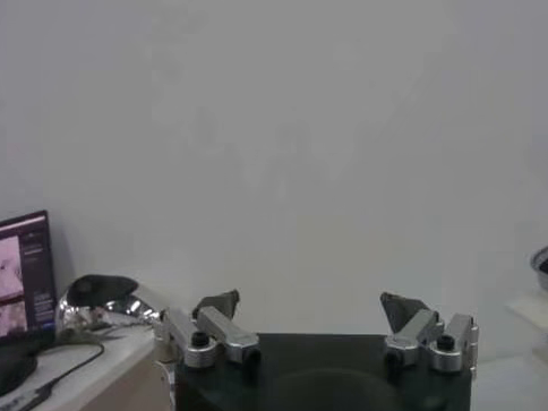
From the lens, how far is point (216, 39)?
2.318 ft

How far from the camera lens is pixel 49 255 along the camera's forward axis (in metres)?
0.76

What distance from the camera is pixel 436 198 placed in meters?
0.64

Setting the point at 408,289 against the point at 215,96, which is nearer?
the point at 408,289

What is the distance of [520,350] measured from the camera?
0.62 m

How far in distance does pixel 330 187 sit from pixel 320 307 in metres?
0.22

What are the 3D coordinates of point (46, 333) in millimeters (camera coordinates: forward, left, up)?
(736, 434, -245)

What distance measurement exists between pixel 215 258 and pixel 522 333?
0.57 metres

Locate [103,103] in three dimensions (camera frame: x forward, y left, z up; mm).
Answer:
(752, 333, 200)

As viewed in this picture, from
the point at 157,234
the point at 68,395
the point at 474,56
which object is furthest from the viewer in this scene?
the point at 157,234

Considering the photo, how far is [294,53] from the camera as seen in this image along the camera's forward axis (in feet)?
2.23

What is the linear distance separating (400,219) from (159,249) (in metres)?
0.46

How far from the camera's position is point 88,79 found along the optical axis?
0.76 m

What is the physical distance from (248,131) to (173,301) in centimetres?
35.6

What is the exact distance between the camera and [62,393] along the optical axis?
0.43m

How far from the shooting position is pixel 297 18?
67.8 cm

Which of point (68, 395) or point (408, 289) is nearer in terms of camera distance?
point (68, 395)

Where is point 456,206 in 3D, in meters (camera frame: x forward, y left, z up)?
(0.632, -0.321, -0.002)

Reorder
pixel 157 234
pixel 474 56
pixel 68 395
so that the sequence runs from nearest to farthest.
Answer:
pixel 68 395 < pixel 474 56 < pixel 157 234

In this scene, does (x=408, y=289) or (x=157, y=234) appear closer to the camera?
(x=408, y=289)

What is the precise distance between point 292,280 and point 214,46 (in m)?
0.46

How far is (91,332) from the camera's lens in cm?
67.6

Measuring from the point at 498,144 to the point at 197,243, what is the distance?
0.57 meters
